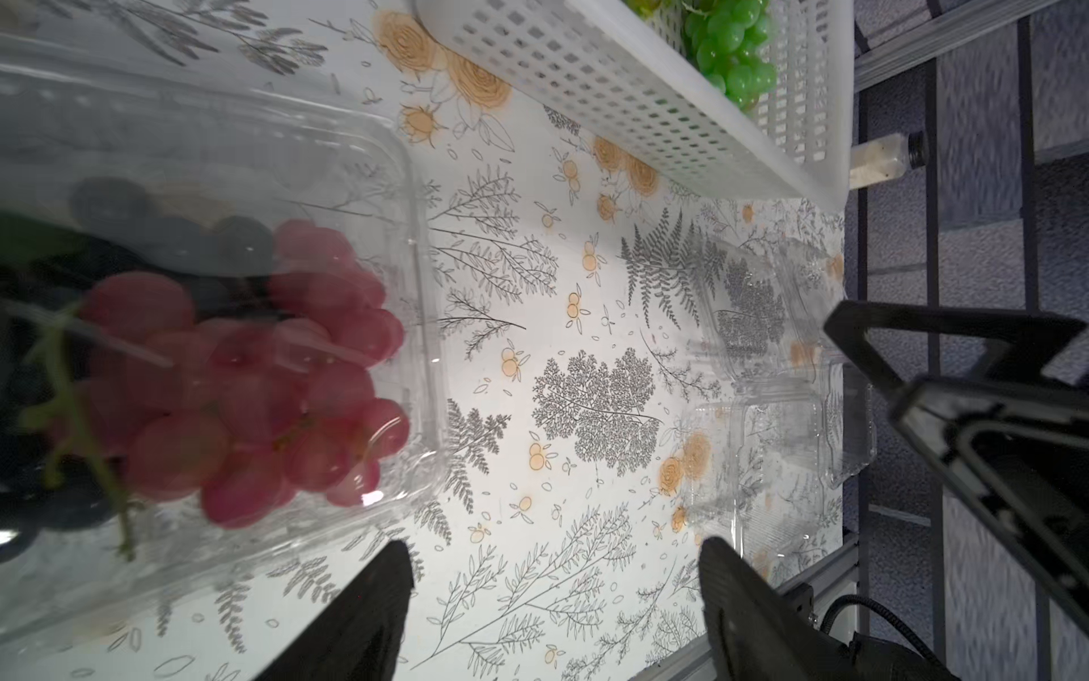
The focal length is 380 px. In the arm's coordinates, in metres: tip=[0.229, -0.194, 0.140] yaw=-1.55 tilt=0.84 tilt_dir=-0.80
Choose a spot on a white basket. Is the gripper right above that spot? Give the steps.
White basket: at (599, 64)
Spot straight below the gripper: (394, 459)
Error right in the image ≈ 0.068 m
Error up in the image ≈ 0.179 m
Image right, in the arm's axes = (cos(yaw), sin(yaw)) = (cos(-1.55), sin(-1.55)) = (0.021, -1.000)
Image up, in the arm's axes = (-sin(yaw), cos(yaw)) = (1.000, 0.021)
Move = error right × image right + error up × image up = 0.068 × (0.021, -1.000) + 0.179 × (1.000, 0.021) = (0.180, -0.064) m
New position = tip + move = (0.229, -0.194) + (0.180, -0.064) = (0.409, -0.258) m
Distance to move = √(0.180² + (-0.064)²) = 0.191 m
Lined up (within 0.02 m)? 0.191 ≥ 0.02, so no
